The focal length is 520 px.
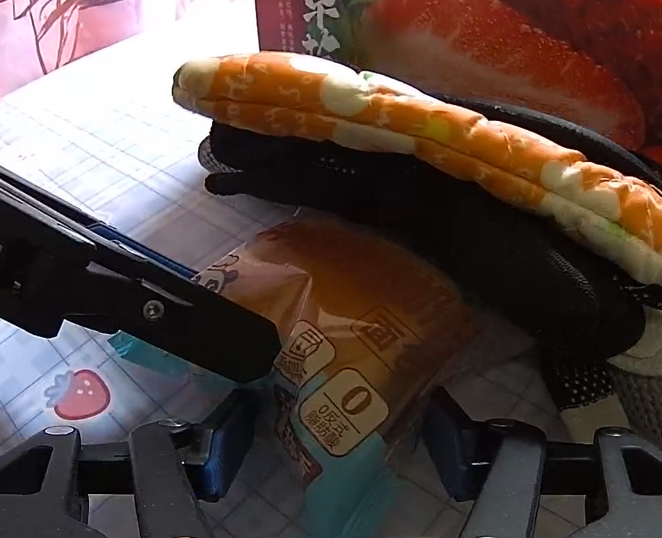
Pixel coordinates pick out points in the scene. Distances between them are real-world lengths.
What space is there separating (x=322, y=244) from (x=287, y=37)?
191 mm

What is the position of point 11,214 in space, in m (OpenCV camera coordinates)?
(-0.058, -0.010, 0.081)

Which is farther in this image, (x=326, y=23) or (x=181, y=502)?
(x=326, y=23)

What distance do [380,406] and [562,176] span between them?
71mm

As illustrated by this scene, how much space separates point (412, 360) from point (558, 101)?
0.146 metres

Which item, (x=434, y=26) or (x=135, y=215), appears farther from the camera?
(x=135, y=215)

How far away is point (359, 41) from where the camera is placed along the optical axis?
26.4 centimetres

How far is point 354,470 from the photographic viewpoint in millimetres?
119

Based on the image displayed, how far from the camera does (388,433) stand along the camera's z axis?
0.123 metres

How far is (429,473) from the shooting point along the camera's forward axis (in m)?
0.156

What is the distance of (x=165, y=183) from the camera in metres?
0.295

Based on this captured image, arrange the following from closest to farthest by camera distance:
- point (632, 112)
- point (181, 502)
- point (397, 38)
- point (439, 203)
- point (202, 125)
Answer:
point (181, 502)
point (439, 203)
point (632, 112)
point (397, 38)
point (202, 125)

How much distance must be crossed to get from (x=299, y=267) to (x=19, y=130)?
36.4 centimetres

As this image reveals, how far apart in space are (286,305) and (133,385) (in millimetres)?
83

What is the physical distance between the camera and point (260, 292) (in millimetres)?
155

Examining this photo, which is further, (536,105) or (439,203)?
(536,105)

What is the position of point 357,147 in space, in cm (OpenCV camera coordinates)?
(0.7, -3.4, 14.1)

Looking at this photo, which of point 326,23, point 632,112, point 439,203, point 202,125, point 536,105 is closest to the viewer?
point 439,203

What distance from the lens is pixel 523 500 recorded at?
0.067m

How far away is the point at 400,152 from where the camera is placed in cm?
13.6

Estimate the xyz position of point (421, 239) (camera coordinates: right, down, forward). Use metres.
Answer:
(0.026, -0.008, 0.147)

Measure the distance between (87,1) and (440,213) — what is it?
573 mm

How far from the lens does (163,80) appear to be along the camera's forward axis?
1.403 feet
